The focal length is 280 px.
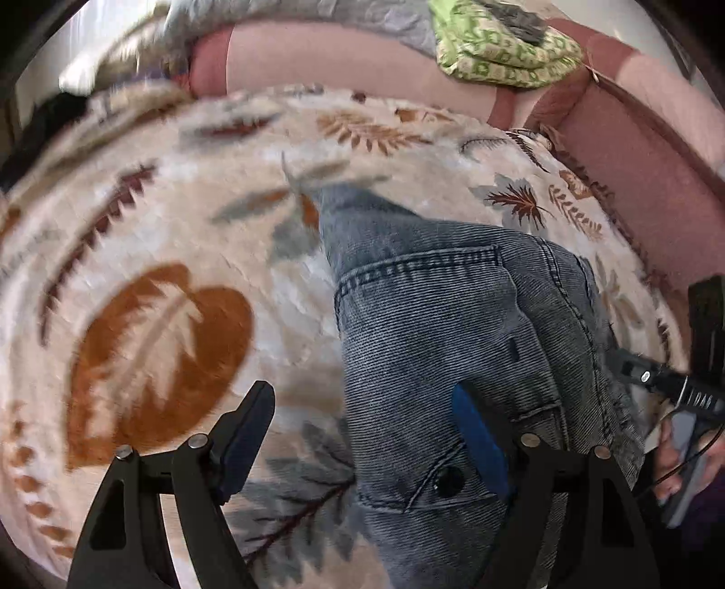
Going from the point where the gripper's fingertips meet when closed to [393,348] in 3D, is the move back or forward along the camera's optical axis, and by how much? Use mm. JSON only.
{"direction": "back", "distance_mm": 20}

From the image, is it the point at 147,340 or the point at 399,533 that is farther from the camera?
the point at 147,340

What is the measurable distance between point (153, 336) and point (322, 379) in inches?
3.96

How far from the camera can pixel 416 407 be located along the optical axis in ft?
0.339

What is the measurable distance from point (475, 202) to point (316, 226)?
182mm

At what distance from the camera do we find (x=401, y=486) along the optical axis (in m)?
0.093

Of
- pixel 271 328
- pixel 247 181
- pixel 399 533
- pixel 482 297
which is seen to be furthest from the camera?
pixel 247 181

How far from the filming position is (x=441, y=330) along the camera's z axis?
11.4cm

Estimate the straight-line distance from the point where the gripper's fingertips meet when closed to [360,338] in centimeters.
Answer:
2.8

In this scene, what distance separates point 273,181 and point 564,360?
0.251 meters

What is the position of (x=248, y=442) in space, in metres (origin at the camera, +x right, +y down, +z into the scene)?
(-0.038, 0.044, 0.080)

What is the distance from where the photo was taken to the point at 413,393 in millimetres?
105

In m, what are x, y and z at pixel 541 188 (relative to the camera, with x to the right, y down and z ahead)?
(0.289, -0.198, 0.345)

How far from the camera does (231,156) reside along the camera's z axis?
230mm

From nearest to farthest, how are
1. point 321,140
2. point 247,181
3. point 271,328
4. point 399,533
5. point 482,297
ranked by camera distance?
point 399,533
point 482,297
point 271,328
point 247,181
point 321,140

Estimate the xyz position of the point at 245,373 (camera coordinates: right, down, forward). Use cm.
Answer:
(-5.8, 3.1, 12.9)

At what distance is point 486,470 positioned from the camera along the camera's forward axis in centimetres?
7.1

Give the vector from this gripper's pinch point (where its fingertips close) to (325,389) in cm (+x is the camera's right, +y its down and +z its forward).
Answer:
(-1.7, 0.4, 0.3)

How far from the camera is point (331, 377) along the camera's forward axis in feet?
0.453

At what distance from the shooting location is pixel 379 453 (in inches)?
3.94

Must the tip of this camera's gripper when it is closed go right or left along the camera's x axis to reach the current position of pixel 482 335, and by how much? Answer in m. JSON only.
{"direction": "right", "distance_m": 0.053}

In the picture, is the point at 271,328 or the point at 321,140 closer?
the point at 271,328

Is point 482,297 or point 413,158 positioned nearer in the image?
point 482,297

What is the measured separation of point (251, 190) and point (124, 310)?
0.463 feet

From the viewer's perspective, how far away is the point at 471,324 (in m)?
0.115

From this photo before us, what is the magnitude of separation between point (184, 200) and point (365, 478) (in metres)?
0.238
